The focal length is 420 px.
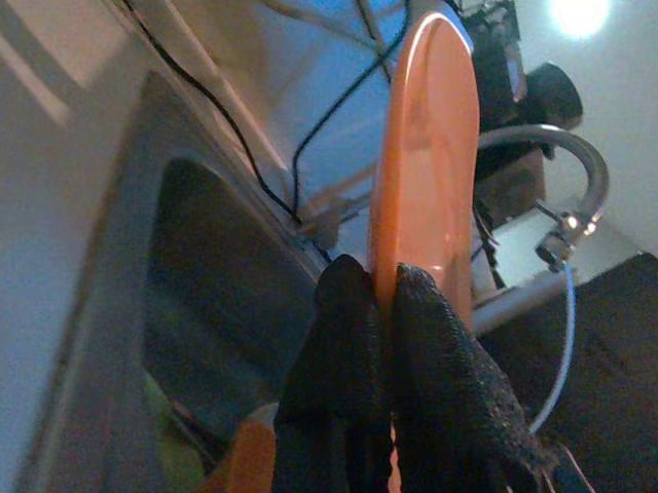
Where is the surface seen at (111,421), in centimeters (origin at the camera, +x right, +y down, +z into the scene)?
(-7.8, 6.1, 14.7)

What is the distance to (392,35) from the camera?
0.434 meters

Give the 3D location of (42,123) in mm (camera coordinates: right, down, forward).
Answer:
(-138, -60, 197)

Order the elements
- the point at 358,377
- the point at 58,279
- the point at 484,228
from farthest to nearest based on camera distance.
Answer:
the point at 484,228
the point at 58,279
the point at 358,377

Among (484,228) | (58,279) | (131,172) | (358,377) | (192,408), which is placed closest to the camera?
(358,377)

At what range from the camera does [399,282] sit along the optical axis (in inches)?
3.25

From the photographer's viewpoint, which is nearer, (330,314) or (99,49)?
(330,314)

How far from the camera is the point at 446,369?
64 mm

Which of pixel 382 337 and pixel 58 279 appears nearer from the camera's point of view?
pixel 382 337

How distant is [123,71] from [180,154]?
71 mm

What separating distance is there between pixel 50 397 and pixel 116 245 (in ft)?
0.279

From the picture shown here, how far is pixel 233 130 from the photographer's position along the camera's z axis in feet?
1.555

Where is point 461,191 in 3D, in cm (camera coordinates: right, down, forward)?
(6.2, -2.8, 20.5)

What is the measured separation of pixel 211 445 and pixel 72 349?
0.360m

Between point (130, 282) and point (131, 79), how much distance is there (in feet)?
0.647

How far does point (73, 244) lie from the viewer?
0.174 meters

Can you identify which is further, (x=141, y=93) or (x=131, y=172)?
(x=141, y=93)

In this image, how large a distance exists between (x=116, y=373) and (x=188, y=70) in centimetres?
35.5

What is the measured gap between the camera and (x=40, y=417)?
0.416 feet

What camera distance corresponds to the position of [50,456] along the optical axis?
124 millimetres

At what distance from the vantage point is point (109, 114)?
10.29 inches

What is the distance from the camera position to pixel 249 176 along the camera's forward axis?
486 millimetres

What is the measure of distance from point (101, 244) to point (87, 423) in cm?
8.3
